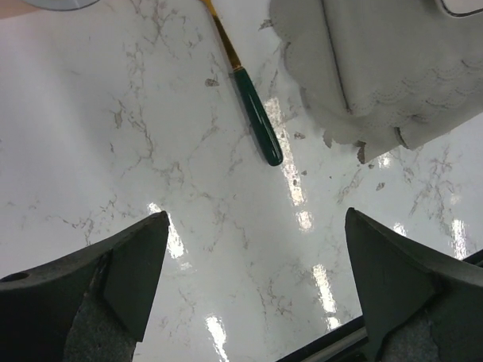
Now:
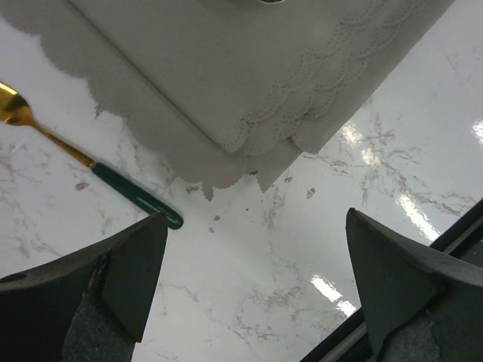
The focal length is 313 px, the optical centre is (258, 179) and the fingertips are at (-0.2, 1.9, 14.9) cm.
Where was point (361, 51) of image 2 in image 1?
[465, 89]
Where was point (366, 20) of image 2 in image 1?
[477, 68]
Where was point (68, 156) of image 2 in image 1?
[217, 49]
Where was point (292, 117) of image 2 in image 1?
[406, 112]
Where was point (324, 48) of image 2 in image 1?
[445, 73]
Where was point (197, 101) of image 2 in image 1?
[353, 59]
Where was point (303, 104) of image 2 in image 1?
[416, 106]
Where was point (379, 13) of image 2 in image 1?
out of view
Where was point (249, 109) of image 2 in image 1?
[381, 89]
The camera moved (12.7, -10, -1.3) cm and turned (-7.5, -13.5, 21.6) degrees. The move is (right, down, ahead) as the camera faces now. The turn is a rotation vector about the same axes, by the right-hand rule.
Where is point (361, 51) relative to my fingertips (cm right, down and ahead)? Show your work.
Same point in image 1: (465, 89)
Lens distortion: small
With the camera's turn undone = (465, 89) rotated by (7.5, 13.5, -21.6) degrees = (537, -90)
Parallax in x = 537 - 361 = 176 px
Pixels from centre = 537 - 258 = 279 px
Depth = (focal length * move right - pixels from centre * move ahead) / parallax = (313 * 12.7 - 279 * (-1.3)) / 176 = (3975.1 - (-362.7)) / 176 = 4337.8 / 176 = 24.6 cm
Right of the camera = (x - centre x) * depth / focal length = (361 - 258) * 24.6 / 313 = 8.1 cm
Down from the camera = (y - centre y) * depth / focal length = (51 - 179) * 24.6 / 313 = -10.1 cm
From the fingertips = (right, down, depth) - fingertips = (8.1, -10.1, 24.6) - (-0.2, 1.9, 14.9) = (8.3, -12.0, 9.7) cm
Between the fingers? no
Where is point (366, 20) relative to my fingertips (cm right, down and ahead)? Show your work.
Same point in image 1: (477, 68)
Lens distortion: small
With the camera's turn undone = (477, 68) rotated by (7.5, 13.5, -21.6) degrees = (547, -126)
Parallax in x = 547 - 366 = 181 px
Pixels from centre = 547 - 258 = 289 px
Depth = (focal length * move right - pixels from centre * move ahead) / parallax = (313 * 12.7 - 289 * (-1.3)) / 181 = (3975.1 - (-375.7)) / 181 = 4350.8 / 181 = 24.0 cm
Right of the camera: about 8.4 cm
Down from the camera: about -12.3 cm
From the fingertips = (right, down, depth) - fingertips = (8.4, -12.3, 24.0) - (-0.2, 1.9, 14.9) = (8.6, -14.2, 9.1) cm
Between the fingers? no
